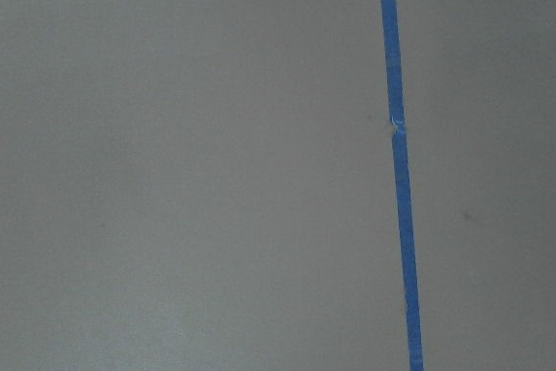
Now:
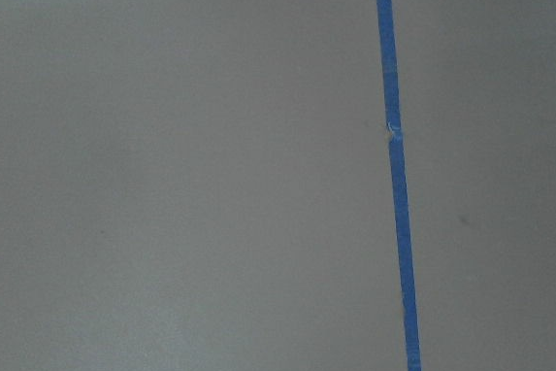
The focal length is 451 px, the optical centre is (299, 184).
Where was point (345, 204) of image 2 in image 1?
[348, 198]
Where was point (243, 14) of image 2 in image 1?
[245, 6]
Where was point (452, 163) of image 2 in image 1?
[456, 158]
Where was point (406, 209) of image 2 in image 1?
[408, 203]
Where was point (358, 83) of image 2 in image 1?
[361, 76]
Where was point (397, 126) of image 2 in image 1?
[400, 120]
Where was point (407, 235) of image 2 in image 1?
[409, 230]
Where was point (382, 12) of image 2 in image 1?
[386, 4]
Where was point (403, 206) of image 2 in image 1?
[405, 201]
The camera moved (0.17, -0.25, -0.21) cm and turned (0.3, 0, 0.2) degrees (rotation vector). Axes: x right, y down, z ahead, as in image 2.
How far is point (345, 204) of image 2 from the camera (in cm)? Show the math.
In image 1: (348, 198)
Lens distortion: small
With the camera's turn undone = (348, 198) rotated by (-0.3, 0, -0.2) degrees = (348, 200)
Disparity in y = 200 - 204 = -4 px, too small to triangulate
Depth ≈ 32.3 cm
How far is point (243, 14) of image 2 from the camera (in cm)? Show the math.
In image 1: (245, 6)
Lens distortion: small
With the camera's turn undone = (245, 6) rotated by (-0.3, 0, -0.2) degrees = (244, 9)
Disparity in y = 9 - 14 = -5 px, too small to triangulate
Depth ≈ 31.2 cm
